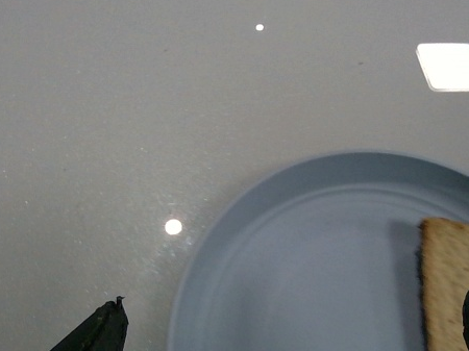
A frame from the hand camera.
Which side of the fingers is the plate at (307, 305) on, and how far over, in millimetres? right by 22 millimeters
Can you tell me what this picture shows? A bluish-grey plate holding a brown, bread-like piece sits on a shiny grey surface with bright light reflections, and dark gripper tips show at the edges.
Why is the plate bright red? It isn't red; it's bluish grey.
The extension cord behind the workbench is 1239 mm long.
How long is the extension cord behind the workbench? The extension cord is 1239 mm long.
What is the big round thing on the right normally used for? Holding or serving food
